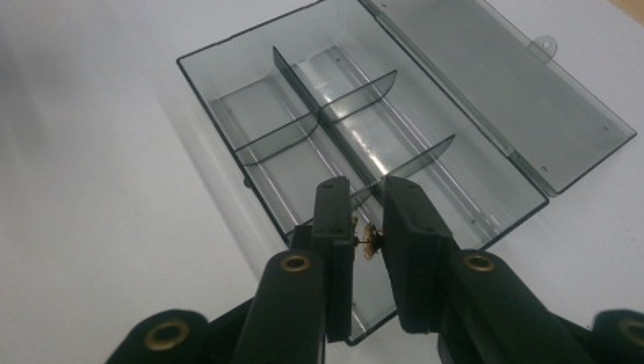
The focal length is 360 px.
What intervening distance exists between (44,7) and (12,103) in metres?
0.10

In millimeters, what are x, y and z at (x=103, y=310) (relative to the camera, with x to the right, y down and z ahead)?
(-117, 69, 191)

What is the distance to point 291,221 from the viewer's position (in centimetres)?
21.4

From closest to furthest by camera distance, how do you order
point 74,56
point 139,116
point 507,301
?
1. point 507,301
2. point 139,116
3. point 74,56

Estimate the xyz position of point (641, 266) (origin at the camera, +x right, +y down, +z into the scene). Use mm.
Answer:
(192, 51, 208)

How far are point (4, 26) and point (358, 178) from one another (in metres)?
0.29

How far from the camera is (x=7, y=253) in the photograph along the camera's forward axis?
0.20 m

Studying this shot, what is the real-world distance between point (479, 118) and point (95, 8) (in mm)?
311

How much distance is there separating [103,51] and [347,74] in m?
0.18

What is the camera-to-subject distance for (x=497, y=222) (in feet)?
0.70

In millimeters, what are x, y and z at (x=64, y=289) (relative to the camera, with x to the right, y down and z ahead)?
(-141, 59, 195)

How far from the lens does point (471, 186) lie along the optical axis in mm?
224

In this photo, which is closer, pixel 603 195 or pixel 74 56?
pixel 603 195

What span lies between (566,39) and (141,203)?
342mm

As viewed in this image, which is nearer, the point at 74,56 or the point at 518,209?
the point at 518,209

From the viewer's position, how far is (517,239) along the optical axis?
214 mm

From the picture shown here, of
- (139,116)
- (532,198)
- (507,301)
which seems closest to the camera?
(507,301)

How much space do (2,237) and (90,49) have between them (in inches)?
5.74

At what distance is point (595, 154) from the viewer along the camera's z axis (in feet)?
0.79

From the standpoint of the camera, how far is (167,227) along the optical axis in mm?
212

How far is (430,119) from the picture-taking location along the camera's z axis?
0.24 metres

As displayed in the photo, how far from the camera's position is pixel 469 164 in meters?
0.23
